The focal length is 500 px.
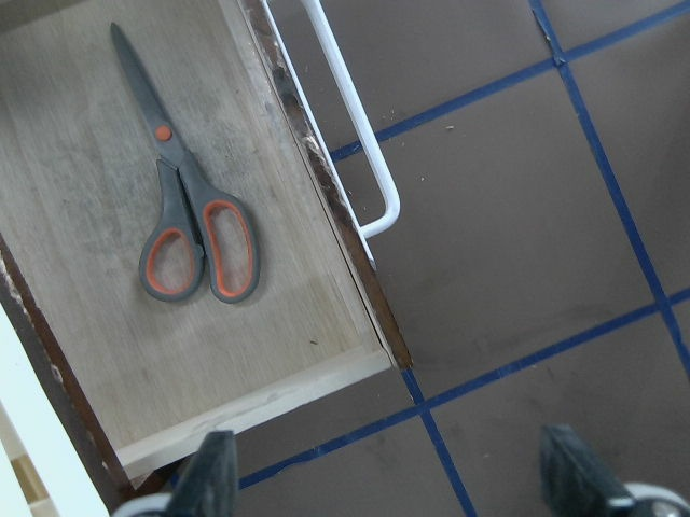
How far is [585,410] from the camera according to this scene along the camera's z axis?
45.9 cm

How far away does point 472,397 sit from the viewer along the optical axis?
1.509ft

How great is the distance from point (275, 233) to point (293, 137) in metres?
0.07

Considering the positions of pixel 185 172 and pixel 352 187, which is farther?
pixel 352 187

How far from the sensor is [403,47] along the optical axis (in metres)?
0.45

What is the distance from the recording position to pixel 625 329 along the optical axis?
456 mm

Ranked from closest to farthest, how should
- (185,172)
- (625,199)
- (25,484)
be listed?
(25,484)
(185,172)
(625,199)

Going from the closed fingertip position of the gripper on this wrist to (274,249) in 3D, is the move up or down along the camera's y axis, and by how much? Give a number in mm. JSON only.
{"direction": "up", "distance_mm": 65}

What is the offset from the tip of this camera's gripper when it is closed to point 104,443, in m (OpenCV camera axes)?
(-0.137, 0.037, 0.097)

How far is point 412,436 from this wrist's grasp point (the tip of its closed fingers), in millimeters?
323

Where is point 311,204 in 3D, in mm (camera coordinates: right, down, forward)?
(-24, -38, 338)

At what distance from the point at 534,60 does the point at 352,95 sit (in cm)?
23.1

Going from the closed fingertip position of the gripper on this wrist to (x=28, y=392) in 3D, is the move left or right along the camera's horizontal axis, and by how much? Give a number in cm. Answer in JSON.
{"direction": "left", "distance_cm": 16.6}

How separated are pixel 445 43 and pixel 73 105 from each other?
30.7 centimetres

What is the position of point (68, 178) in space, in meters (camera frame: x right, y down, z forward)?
(-0.182, -0.054, 0.328)

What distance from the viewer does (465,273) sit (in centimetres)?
45.5

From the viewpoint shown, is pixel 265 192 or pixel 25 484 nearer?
pixel 25 484

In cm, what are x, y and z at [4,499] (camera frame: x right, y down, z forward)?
(-15.9, 11.2, 23.1)

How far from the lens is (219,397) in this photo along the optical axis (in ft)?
1.10

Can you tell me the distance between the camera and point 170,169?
1.063ft

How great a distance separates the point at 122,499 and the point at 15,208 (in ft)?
0.66

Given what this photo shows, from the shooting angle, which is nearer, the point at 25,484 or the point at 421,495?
the point at 25,484

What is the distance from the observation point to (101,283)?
33.0cm

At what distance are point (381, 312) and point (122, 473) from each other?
16.0 cm

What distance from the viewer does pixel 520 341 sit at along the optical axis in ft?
1.50

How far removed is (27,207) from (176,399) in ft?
0.52

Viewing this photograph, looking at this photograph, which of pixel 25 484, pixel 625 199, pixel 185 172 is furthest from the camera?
pixel 625 199
